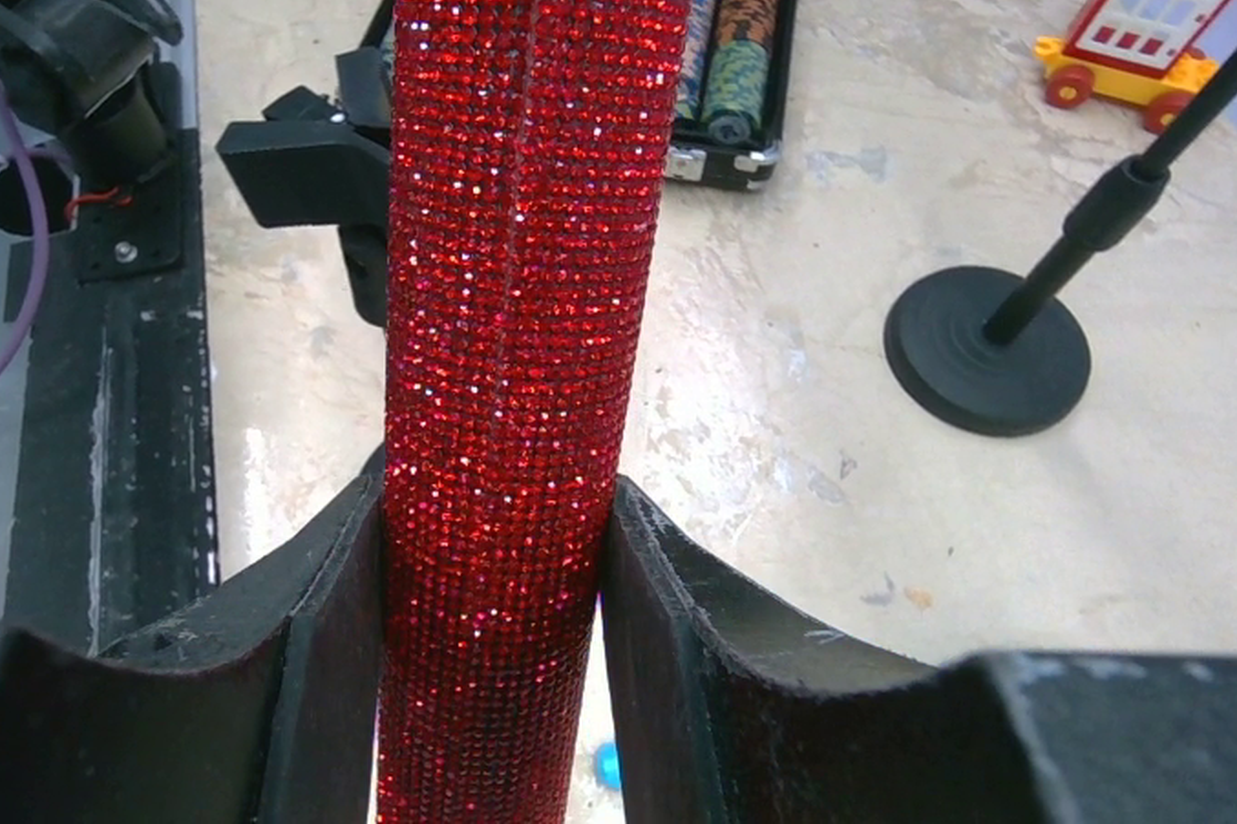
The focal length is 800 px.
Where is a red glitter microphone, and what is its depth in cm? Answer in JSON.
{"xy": [538, 30], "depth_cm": 8.7}
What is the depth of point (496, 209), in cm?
9.5
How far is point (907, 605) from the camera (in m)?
0.399
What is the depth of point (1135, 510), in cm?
41.5
